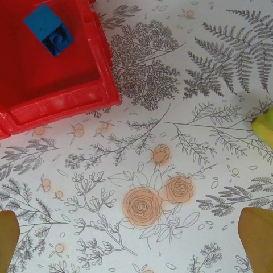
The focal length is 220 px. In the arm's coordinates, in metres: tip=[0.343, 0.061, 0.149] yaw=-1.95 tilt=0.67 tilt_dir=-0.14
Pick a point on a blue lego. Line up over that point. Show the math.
Blue lego: pixel (49, 28)
Where the gripper would land: (152, 198)
Offset right in the picture ≈ -0.097 m
Offset up in the picture ≈ 0.178 m
Picture right, in the arm's axes = (cos(yaw), sin(yaw)) = (cos(-1.95), sin(-1.95)) = (-0.370, -0.929)
Picture up, in the arm's axes = (-sin(yaw), cos(yaw)) = (0.929, -0.370)
Move = offset right × picture right + offset up × picture up = -0.097 × (-0.370, -0.929) + 0.178 × (0.929, -0.370) = (0.201, 0.024) m
New position = tip + move = (0.343, 0.061) + (0.201, 0.024) = (0.544, 0.085) m
Length of the move = √(0.201² + 0.024²) = 0.202 m
Already lined up (within 0.02 m)? 0.202 ≥ 0.02, so no
